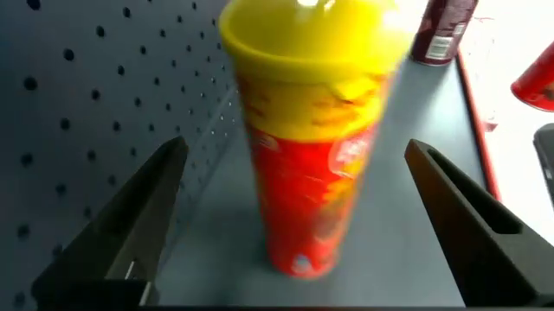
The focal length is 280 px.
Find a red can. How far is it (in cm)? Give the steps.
Position in the image: (447, 16)
Endpoints: (422, 21), (462, 36)
Span in pixels = √((462 - 422)² + (36 - 21)²) = 43 px
Actual span ≈ 5.8 cm
Distance = focal length × actual span / span in pixels = 280 × 5.8 / 43 = 37.8 cm
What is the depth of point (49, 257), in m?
0.154
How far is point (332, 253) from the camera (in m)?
0.227
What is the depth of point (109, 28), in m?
0.170
